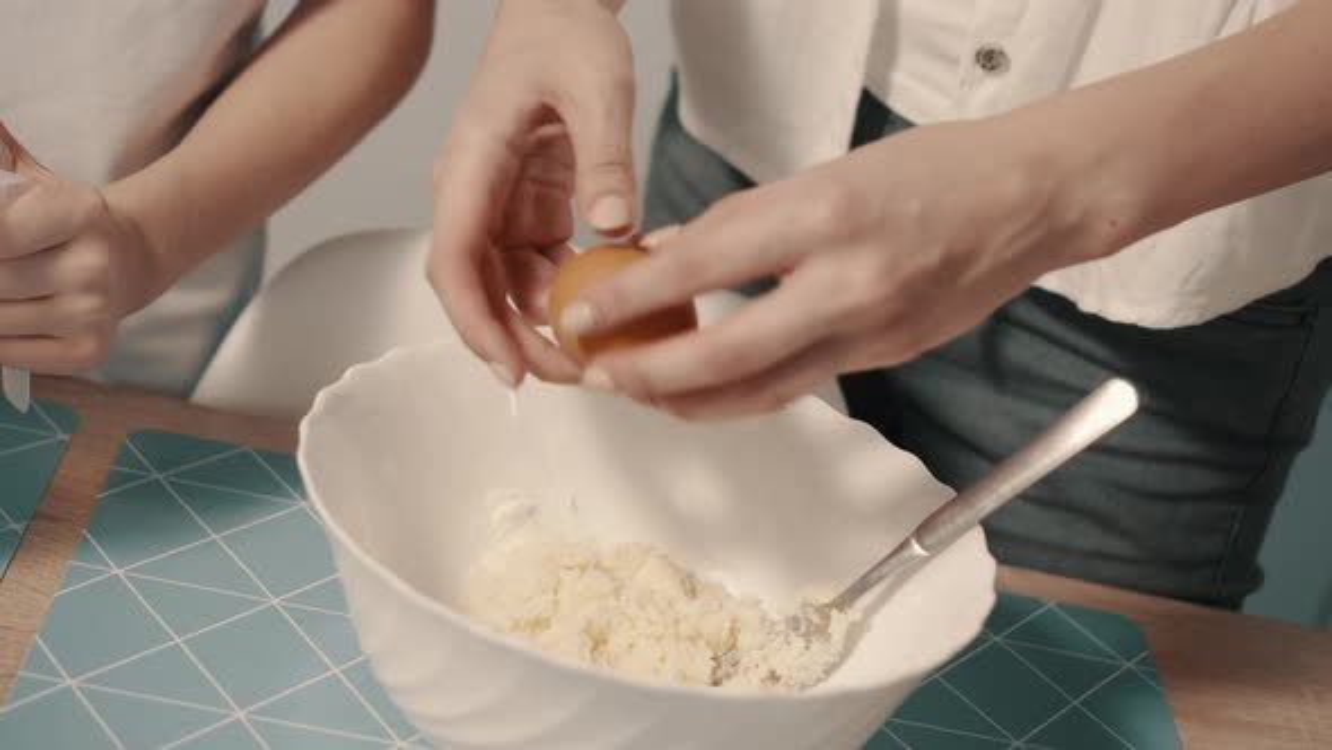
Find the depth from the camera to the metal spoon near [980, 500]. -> It's roughly 71.0 centimetres from the lens.
